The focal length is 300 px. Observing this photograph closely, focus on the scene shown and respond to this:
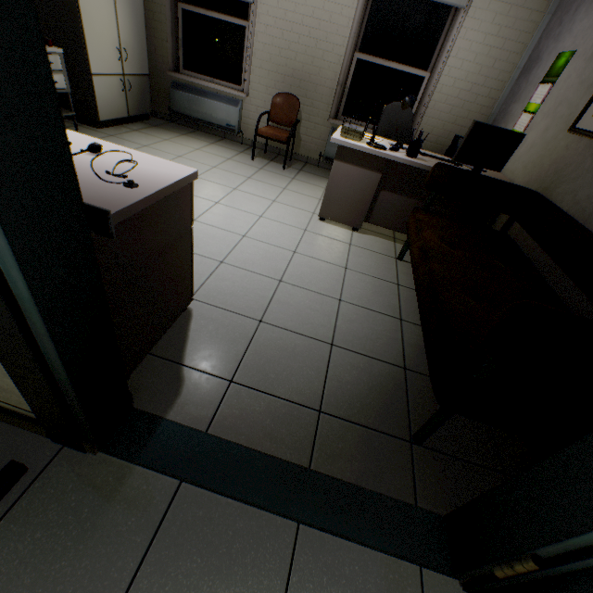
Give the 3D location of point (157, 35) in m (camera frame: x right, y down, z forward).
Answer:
(-2.14, -4.00, 4.55)

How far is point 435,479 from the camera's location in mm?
1434

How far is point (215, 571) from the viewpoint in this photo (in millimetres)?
1025

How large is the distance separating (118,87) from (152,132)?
0.65 metres

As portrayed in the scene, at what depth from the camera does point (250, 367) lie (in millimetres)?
1693

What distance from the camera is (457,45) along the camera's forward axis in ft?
12.7

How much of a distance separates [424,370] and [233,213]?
2320 millimetres

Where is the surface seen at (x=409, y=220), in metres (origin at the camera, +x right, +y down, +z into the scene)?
(1.05, -0.71, 2.77)

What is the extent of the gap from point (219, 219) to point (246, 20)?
355 cm

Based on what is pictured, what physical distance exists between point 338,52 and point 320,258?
3419 millimetres

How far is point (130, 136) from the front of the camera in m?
4.21

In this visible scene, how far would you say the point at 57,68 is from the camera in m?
3.40

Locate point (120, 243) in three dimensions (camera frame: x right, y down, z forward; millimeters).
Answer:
(-641, -195, 1083)

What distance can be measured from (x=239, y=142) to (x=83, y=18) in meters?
2.33

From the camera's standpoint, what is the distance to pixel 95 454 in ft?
3.95

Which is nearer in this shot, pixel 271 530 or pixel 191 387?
pixel 271 530

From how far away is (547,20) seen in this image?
3.42 metres

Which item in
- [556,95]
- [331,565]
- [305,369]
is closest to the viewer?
[331,565]

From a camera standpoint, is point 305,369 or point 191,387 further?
point 305,369

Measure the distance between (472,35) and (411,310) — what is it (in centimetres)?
392

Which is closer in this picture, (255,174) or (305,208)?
(305,208)

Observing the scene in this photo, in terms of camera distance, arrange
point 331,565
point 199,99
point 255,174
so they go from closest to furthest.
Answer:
1. point 331,565
2. point 255,174
3. point 199,99

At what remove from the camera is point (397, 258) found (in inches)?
123
